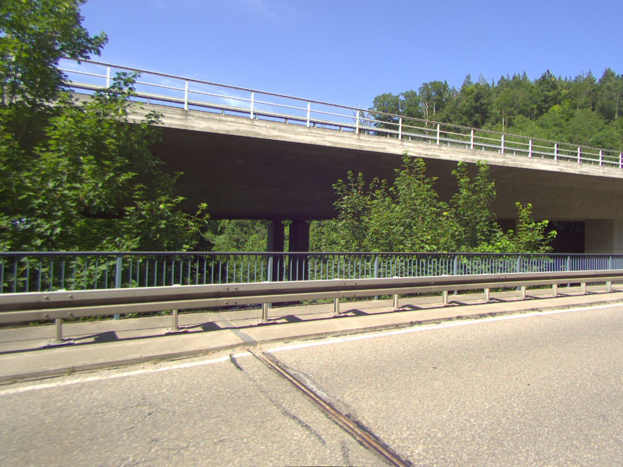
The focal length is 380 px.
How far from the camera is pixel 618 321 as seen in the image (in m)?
6.78

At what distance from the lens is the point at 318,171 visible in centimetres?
2019

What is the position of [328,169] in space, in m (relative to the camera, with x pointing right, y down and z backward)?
(0.93, -3.25, -20.43)

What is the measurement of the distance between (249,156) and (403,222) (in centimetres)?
960

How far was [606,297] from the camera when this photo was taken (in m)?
9.39

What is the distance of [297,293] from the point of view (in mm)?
5923

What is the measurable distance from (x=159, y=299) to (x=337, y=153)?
47.9ft

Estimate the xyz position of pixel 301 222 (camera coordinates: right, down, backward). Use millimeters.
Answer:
(-1160, -1211, -44491)

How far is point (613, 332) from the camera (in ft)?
19.4

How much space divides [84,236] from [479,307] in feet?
25.9

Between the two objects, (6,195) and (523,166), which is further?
(523,166)

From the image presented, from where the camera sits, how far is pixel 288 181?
64.8ft

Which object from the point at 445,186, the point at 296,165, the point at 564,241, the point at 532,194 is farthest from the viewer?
the point at 564,241

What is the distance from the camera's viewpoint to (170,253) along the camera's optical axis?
7630mm

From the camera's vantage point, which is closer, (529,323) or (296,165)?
(529,323)

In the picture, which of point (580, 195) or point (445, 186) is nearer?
point (445, 186)

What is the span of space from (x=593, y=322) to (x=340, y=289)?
15.0 ft

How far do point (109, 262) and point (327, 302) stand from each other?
12.2 feet

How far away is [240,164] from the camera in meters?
18.3

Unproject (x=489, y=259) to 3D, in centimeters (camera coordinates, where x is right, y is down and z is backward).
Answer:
(541, 77, -1151)

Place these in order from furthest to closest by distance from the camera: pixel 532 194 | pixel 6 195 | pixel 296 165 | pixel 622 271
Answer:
pixel 532 194, pixel 296 165, pixel 622 271, pixel 6 195

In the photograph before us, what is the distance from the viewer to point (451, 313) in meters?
6.84

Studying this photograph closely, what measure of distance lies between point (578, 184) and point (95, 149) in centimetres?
3389
